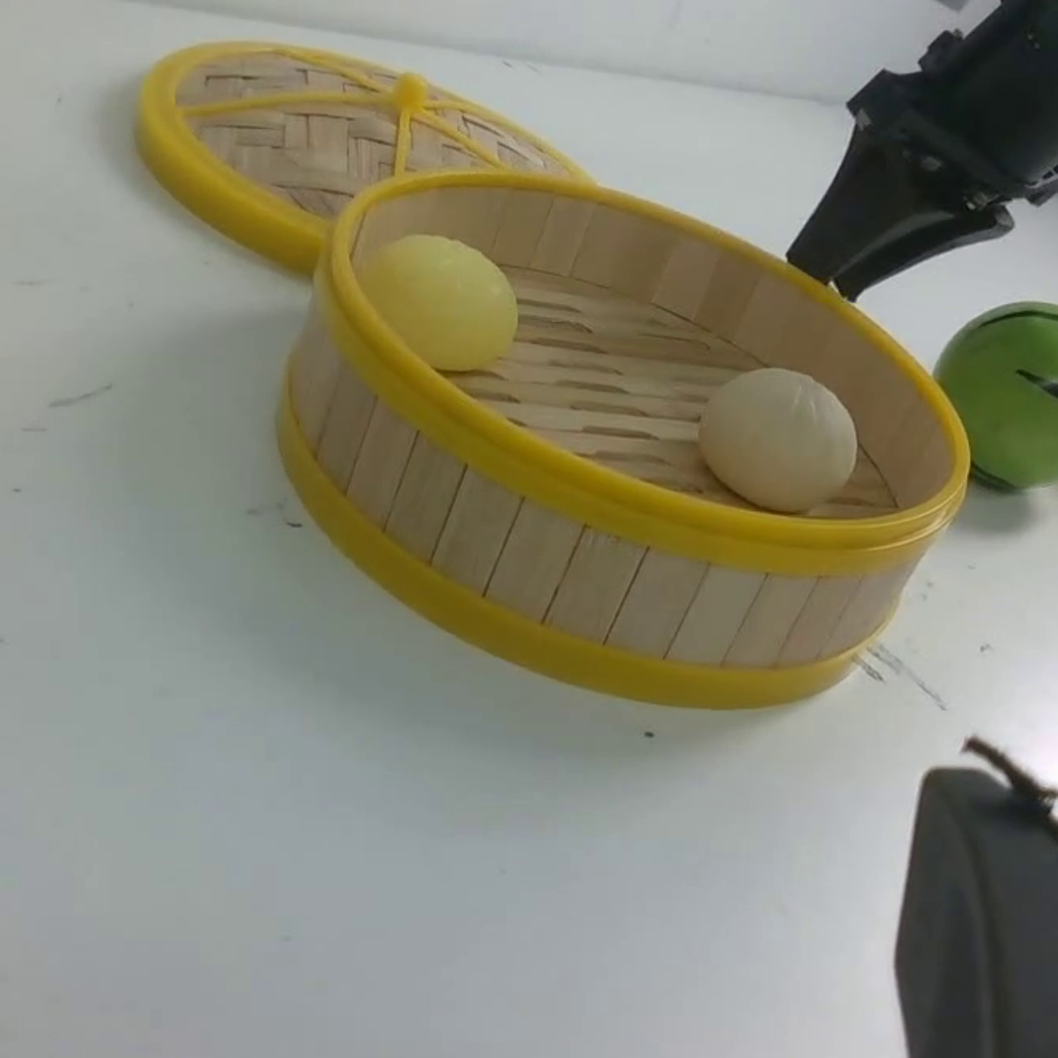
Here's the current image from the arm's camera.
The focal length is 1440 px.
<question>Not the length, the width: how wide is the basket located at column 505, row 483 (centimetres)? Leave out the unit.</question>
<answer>19.8</answer>
